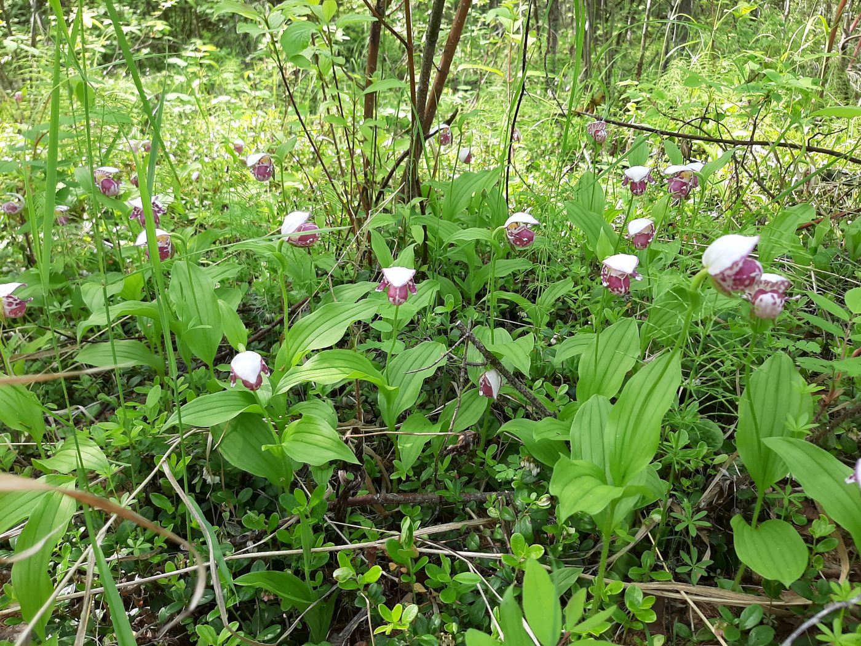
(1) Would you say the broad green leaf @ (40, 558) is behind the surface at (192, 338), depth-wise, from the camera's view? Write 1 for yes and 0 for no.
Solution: 0
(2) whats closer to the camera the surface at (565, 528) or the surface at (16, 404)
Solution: the surface at (565, 528)
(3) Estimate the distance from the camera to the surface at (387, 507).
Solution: approximately 411 millimetres
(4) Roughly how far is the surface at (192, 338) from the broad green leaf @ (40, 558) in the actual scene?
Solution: approximately 172 millimetres
